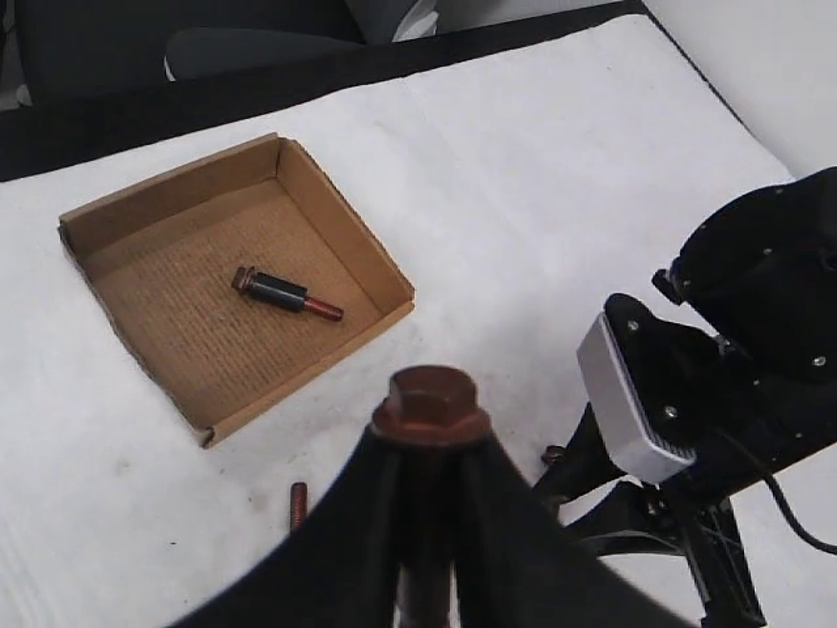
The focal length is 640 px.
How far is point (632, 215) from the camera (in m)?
0.606
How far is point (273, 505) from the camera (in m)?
0.372
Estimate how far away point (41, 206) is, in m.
0.404
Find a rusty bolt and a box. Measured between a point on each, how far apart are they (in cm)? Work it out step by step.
Rusty bolt: pixel (432, 410), depth ≈ 10.1 cm
Box: pixel (171, 183), depth ≈ 40.5 cm
Gap across the image ≈ 17.7 cm
Depth gap = 40.5 − 10.1 = 30.4 cm
Straight-line distance = √(gap across the image² + depth gap²) = √(17.7² + 30.4²) = 35.2 cm
